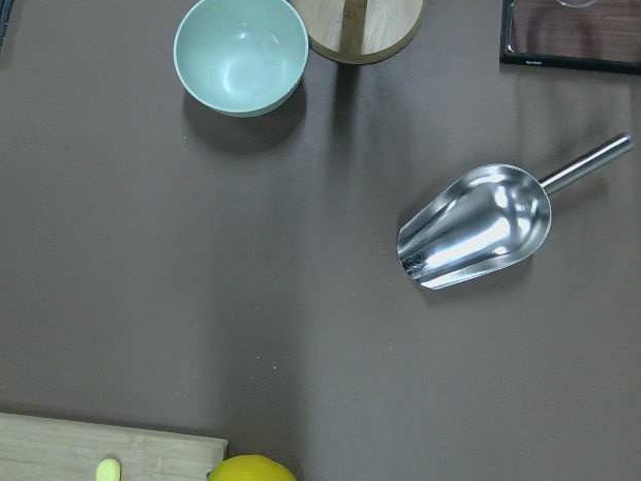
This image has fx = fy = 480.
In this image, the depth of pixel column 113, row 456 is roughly 45.5cm.
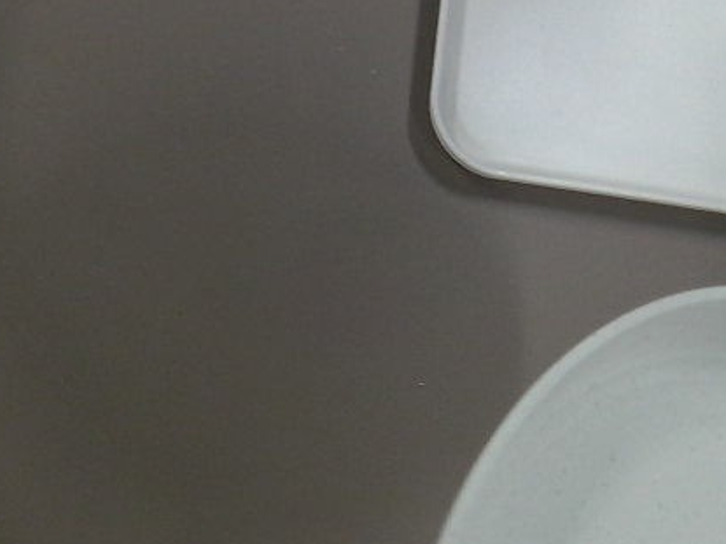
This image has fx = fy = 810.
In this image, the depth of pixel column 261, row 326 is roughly 34.7cm.
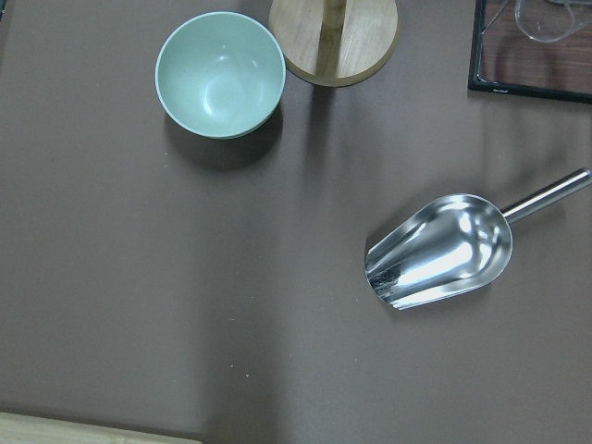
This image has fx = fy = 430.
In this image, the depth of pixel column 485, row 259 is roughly 43.5cm.
